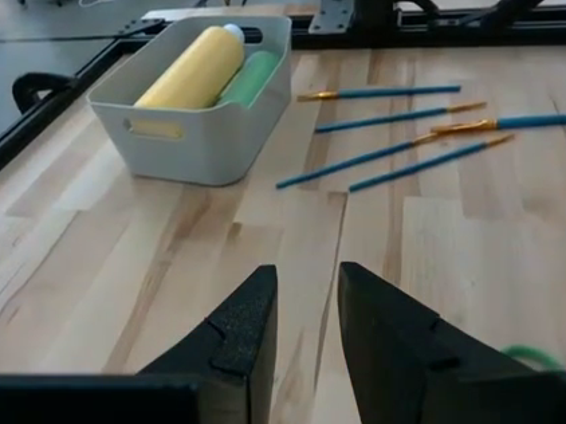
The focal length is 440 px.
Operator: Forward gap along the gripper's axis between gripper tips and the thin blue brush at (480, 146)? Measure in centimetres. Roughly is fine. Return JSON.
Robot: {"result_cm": 28}
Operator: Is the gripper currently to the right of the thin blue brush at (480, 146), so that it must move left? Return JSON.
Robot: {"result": false}
